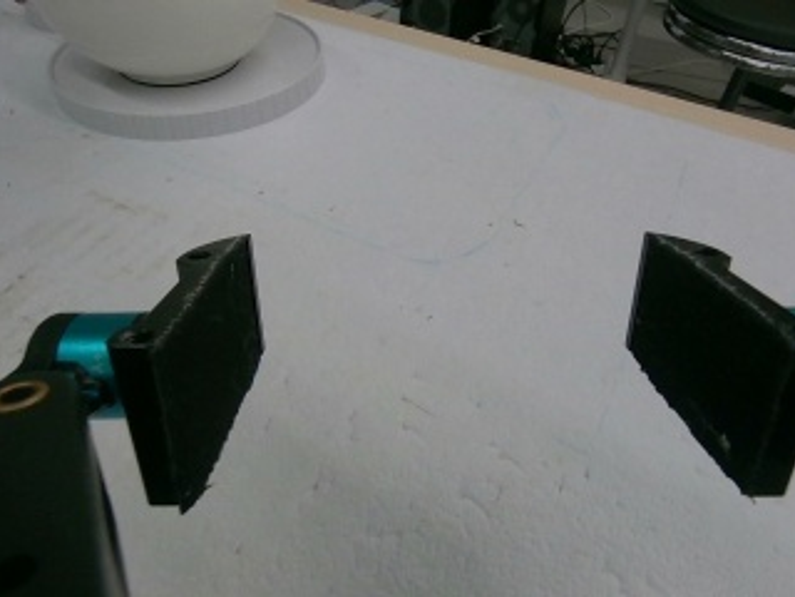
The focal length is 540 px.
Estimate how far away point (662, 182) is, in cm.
28.9
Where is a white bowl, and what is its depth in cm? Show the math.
Pixel: (170, 43)
Edges: (65, 42), (259, 42)
Apparent span = 259 - 65 = 194 px
Real span ≈ 10.1 cm
Distance from the camera = focal length * real span / apparent span = 540 * 10.1 / 194 = 28.1 cm
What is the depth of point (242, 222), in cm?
25.4
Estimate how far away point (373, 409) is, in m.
0.19
